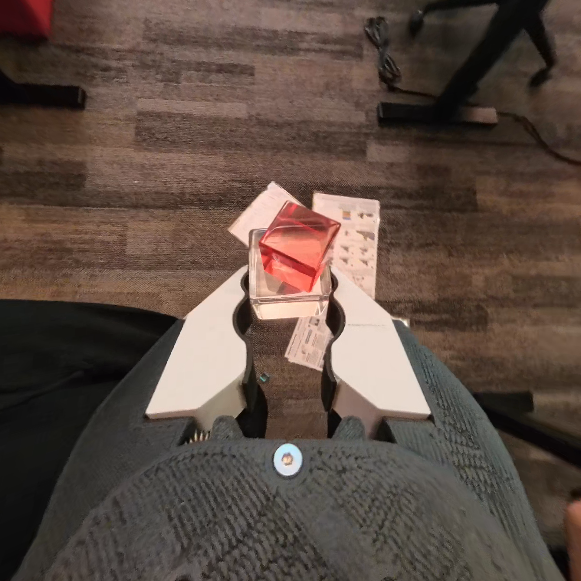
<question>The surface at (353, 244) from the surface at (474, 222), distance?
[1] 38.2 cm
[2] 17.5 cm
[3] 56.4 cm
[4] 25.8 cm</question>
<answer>[3]</answer>
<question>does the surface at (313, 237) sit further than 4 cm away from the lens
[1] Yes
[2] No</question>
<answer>[1]</answer>
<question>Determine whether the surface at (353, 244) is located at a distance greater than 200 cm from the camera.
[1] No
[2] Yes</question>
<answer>[1]</answer>
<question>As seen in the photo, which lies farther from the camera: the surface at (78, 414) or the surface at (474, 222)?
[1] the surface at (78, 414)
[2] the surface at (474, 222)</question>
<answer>[2]</answer>
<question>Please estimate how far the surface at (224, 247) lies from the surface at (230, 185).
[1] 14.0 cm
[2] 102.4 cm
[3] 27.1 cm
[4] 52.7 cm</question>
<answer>[3]</answer>
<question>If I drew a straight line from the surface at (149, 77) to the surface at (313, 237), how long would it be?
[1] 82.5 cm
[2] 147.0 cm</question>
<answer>[2]</answer>
